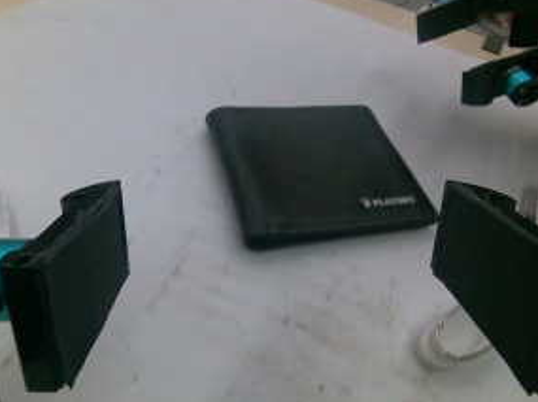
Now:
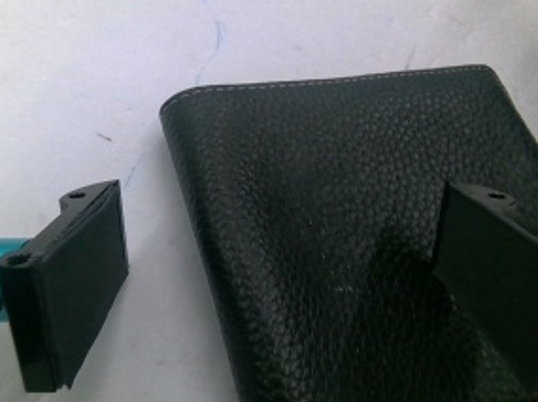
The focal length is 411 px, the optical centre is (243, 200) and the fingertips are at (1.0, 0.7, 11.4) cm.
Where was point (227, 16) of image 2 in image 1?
[238, 86]
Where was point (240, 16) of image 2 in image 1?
[245, 86]
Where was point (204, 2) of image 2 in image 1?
[226, 81]
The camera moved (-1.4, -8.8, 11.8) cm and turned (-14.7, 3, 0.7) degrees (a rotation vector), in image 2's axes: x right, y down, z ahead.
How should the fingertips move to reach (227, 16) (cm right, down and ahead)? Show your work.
In image 1: (238, 86)
Lens distortion: small
With the camera's turn undone = (238, 86) rotated by (14.7, -3, -0.7) degrees = (212, -39)
Parallax in y = -39 − 16 = -55 px
Pixels from centre = -39 − 200 = -239 px
Depth = (focal length × move down − pixels from centre × move ahead) ÷ parallax = (411 × (-8.8) − (-239) × 11.8) ÷ (-55) = (-3616.8 − (-2820.2)) ÷ (-55) = -796.6 ÷ (-55) = 14.5 cm
Right of the camera = (x − centre x) × depth ÷ focal length = (227 − 243) × 14.5 ÷ 411 = -0.6 cm
Down from the camera = (y − centre y) × depth ÷ focal length = (16 − 200) × 14.5 ÷ 411 = -6.5 cm
From the fingertips = (right, down, depth) − fingertips = (-0.6, -6.5, 14.5) − (1.0, 0.7, 11.4) = (-1.6, -7.2, 3.1) cm
Between the fingers? no
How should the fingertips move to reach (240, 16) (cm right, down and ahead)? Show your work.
In image 1: (245, 86)
Lens distortion: small
With the camera's turn undone = (245, 86) rotated by (14.7, -3, -0.7) degrees = (220, -39)
Parallax in y = -39 − 16 = -55 px
Pixels from centre = -39 − 200 = -239 px
Depth = (focal length × move down − pixels from centre × move ahead) ÷ parallax = (411 × (-8.8) − (-239) × 11.8) ÷ (-55) = (-3616.8 − (-2820.2)) ÷ (-55) = -796.6 ÷ (-55) = 14.5 cm
Right of the camera = (x − centre x) × depth ÷ focal length = (240 − 243) × 14.5 ÷ 411 = -0.1 cm
Down from the camera = (y − centre y) × depth ÷ focal length = (16 − 200) × 14.5 ÷ 411 = -6.5 cm
From the fingertips = (right, down, depth) − fingertips = (-0.1, -6.5, 14.5) − (1.0, 0.7, 11.4) = (-1.1, -7.2, 3.1) cm
Between the fingers? no
